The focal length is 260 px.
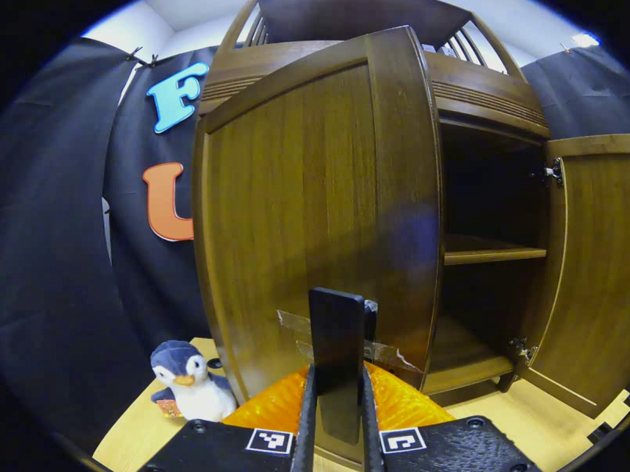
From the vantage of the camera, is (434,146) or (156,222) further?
(156,222)

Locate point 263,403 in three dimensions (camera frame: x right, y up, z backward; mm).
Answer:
(-26, -84, -87)

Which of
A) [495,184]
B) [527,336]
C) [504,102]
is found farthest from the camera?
[495,184]

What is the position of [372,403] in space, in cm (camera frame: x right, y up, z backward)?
(2.2, -8.1, -8.3)

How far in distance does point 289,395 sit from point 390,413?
4.9cm

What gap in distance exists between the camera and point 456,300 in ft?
1.948

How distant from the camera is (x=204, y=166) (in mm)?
259

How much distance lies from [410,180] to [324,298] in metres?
0.085

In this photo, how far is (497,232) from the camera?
0.412 m

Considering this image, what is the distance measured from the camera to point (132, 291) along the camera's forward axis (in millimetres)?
662

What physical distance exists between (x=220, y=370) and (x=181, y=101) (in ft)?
3.117

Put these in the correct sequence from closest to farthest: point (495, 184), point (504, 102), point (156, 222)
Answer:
point (504, 102) → point (495, 184) → point (156, 222)

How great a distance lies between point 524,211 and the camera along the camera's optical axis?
0.325 metres

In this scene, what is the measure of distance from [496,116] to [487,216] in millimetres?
281

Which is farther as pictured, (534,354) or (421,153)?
(534,354)

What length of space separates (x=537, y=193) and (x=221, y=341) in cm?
54.8

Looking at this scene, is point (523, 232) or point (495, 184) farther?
point (495, 184)

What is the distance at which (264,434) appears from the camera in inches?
2.32

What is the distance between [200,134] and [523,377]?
2.264ft

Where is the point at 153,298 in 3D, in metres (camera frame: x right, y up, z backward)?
(-0.562, -0.223, -0.704)

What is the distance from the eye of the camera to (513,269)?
365mm

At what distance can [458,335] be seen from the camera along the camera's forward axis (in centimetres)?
49.2

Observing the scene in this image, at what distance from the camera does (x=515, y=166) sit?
335 mm
